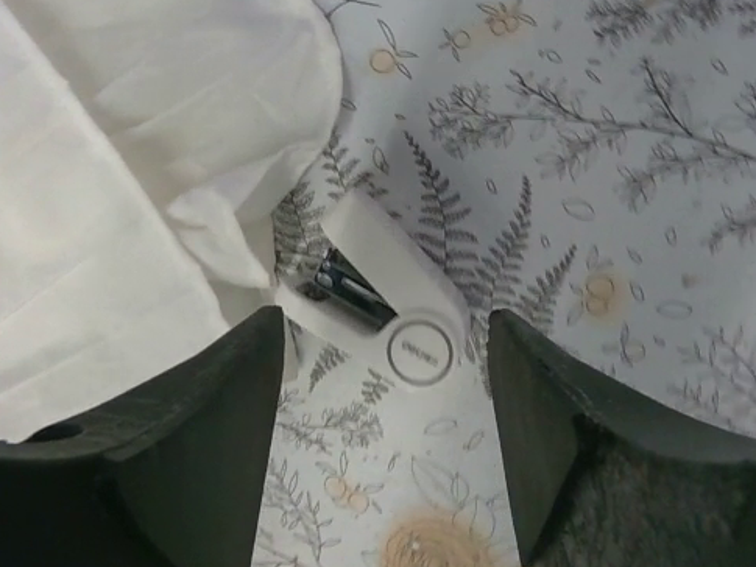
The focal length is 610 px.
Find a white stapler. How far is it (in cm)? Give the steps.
Pixel: (379, 301)
Edges: (325, 255), (462, 345)
Apparent size = √((462 - 325)² + (345 - 255)²) = 164 px
True size ≈ 5.3 cm
Depth = focal length · true size / apparent size = 610 · 5.3 / 164 = 19.7 cm
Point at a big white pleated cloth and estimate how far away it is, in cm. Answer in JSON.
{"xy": [109, 86], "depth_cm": 20.0}
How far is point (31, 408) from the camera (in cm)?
22.6
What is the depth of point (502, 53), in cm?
20.0
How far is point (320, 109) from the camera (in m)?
0.206
